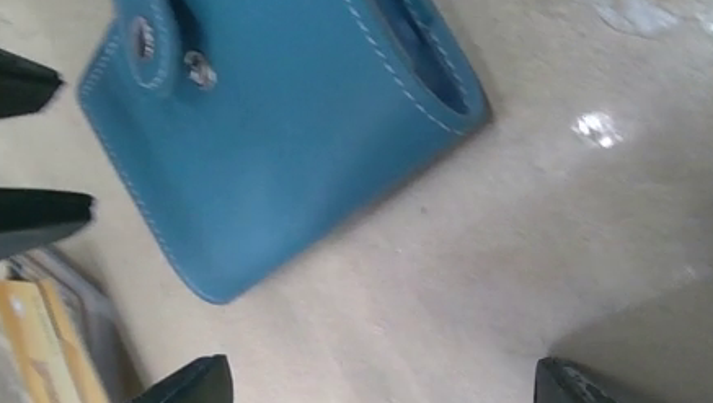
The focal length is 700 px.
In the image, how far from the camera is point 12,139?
0.981 feet

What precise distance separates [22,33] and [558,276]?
8.55 inches

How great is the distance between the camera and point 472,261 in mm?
152

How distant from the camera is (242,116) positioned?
15.9 cm

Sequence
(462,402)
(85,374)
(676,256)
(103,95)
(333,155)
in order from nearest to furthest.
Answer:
(676,256), (333,155), (462,402), (103,95), (85,374)

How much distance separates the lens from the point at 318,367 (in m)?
0.201

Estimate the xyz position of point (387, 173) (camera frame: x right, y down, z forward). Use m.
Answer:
(0.006, -0.005, 0.141)

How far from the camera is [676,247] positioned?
0.120 meters

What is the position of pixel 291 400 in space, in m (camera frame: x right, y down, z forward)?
(-0.020, 0.062, 0.216)

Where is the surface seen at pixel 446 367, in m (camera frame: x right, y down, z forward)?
(0.022, 0.040, 0.166)

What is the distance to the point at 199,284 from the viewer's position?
192 mm

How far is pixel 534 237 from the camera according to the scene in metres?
0.139

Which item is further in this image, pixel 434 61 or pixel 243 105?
pixel 243 105

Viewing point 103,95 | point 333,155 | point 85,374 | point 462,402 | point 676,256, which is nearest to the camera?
point 676,256

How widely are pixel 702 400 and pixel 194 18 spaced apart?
0.429 feet

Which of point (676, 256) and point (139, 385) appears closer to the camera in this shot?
point (676, 256)

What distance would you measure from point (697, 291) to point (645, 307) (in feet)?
0.036

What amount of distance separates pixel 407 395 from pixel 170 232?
77 millimetres

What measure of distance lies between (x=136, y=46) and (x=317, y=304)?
7.9 cm

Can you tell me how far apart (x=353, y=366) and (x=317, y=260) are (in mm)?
31

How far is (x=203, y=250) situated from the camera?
18.6cm

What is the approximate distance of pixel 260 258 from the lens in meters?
0.173

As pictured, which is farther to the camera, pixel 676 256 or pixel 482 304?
pixel 482 304
